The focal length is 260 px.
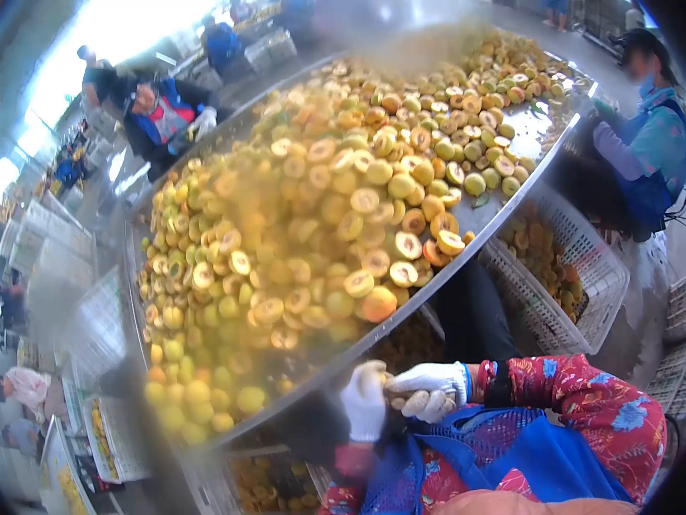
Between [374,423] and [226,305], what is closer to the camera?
[374,423]

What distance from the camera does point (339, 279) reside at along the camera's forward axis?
1.822 feet

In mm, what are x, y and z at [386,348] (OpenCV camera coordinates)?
(117, 238, 661)

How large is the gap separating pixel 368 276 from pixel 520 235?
2.163 ft

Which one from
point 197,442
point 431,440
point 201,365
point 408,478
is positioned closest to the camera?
point 408,478

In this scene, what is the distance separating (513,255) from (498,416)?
1.780 feet

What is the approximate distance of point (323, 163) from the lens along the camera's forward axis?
0.593 metres

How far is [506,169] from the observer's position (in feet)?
1.997

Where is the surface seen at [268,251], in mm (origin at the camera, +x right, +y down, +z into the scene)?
(-177, -14, 610)

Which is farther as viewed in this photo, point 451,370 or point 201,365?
point 201,365

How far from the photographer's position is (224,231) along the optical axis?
0.651m

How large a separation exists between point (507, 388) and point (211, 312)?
0.660m

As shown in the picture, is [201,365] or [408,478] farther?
[201,365]

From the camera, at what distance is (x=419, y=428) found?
1.064ft

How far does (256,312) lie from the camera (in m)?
0.541

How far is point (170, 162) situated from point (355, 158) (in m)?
1.015

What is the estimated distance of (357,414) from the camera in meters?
0.357

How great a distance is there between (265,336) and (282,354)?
0.055 metres

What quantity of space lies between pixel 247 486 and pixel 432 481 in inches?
35.02

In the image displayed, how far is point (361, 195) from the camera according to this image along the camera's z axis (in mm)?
565

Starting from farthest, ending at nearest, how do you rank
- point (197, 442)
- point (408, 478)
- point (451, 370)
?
point (197, 442)
point (451, 370)
point (408, 478)

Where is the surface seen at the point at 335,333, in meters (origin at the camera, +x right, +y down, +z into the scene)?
(-0.015, 0.154, 0.518)

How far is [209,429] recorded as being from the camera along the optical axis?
0.468 meters
